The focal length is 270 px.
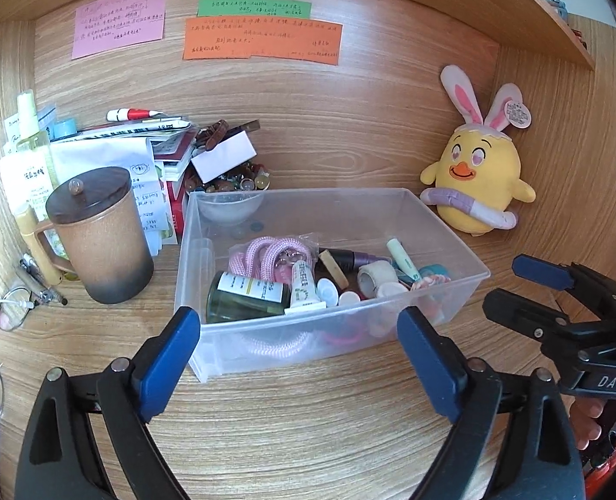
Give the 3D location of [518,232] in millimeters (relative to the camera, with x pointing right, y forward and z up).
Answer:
(372, 358, 25)

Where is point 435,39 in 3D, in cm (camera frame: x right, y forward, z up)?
(20.7, 28.6, 32.9)

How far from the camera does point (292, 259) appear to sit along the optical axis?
244 mm

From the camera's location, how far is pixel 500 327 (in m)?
0.244

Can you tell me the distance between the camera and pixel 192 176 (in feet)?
0.965

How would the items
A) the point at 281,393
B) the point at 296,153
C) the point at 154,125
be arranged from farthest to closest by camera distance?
the point at 296,153
the point at 154,125
the point at 281,393

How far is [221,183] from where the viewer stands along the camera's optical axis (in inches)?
11.61

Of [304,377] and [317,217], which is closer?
[304,377]

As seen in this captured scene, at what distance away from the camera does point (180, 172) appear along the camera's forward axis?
0.253 meters

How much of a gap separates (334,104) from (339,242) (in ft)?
0.651

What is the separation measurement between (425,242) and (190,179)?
0.290m

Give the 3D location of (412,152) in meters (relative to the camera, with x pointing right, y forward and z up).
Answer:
(0.184, 0.418, 0.168)

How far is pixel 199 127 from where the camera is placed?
0.313 meters

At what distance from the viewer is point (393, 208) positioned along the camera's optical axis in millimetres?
328

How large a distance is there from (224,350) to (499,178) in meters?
0.398

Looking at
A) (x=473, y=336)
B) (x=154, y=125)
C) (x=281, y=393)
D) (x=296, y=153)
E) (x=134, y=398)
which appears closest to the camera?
(x=134, y=398)

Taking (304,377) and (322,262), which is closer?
(304,377)

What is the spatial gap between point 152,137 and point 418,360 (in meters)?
0.257

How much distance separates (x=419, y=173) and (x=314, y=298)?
15.36 inches

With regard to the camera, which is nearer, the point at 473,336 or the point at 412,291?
the point at 412,291

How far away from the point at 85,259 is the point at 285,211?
0.694ft

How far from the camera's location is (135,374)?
0.204ft

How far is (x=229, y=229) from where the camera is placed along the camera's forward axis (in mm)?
298
